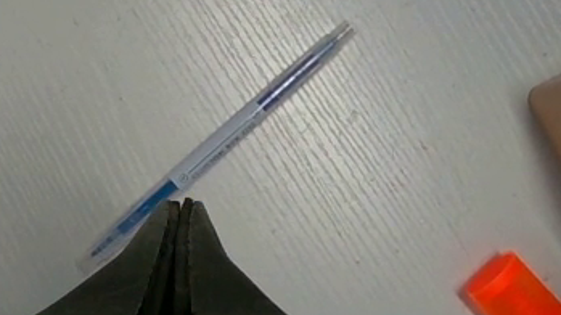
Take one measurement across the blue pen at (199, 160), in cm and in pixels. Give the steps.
Physical size ≈ 15.5 cm
Edges: (80, 270), (348, 24)
Size in pixels = √((348 − 80)² + (270 − 24)²) = 364 px
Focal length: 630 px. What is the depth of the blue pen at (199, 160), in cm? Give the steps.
Depth = focal length × physical size ÷ size in pixels = 630 × 15.5 ÷ 364 = 26.8 cm
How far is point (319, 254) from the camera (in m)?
0.27
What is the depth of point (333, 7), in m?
0.27
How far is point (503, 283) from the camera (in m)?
0.25
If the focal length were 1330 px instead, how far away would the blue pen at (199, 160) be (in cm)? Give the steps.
Depth = focal length × physical size ÷ size in pixels = 1330 × 15.5 ÷ 364 = 56.6 cm
